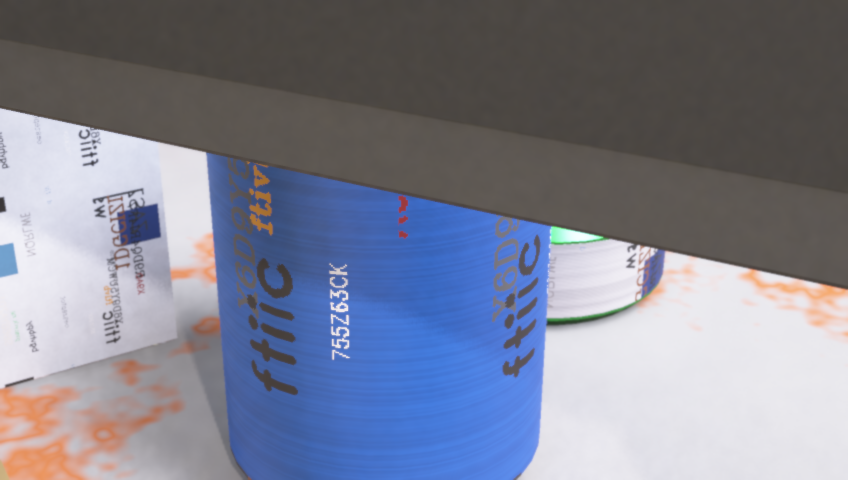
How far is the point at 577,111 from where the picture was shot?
0.134 meters

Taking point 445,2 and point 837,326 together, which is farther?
point 837,326

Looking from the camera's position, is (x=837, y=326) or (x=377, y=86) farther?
(x=837, y=326)

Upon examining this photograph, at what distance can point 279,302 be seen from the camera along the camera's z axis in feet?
0.833

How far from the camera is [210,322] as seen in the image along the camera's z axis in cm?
36.8

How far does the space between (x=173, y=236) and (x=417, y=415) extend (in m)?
0.190

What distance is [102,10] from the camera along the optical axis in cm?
16.1

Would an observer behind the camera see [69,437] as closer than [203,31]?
No

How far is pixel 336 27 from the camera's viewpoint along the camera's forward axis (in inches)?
5.70

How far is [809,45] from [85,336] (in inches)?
10.41

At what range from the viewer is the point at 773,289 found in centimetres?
38.9

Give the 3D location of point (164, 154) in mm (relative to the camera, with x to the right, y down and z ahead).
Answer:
(-109, -36, 494)

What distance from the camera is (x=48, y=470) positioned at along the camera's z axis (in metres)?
0.300

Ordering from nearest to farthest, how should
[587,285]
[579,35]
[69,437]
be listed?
[579,35] → [69,437] → [587,285]

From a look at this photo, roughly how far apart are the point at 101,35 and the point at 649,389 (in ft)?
0.706

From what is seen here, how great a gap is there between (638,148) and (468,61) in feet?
0.074

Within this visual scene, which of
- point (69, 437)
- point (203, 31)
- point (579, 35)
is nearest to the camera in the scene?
point (579, 35)

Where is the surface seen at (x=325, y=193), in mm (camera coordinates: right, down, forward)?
(-20, -9, 238)

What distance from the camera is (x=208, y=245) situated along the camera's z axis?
1.368 ft

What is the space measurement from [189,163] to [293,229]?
25.3cm

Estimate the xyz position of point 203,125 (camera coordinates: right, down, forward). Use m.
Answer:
(-0.030, -0.016, 0.162)

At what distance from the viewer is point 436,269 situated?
9.68 inches

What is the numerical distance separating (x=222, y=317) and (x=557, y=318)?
0.122 metres
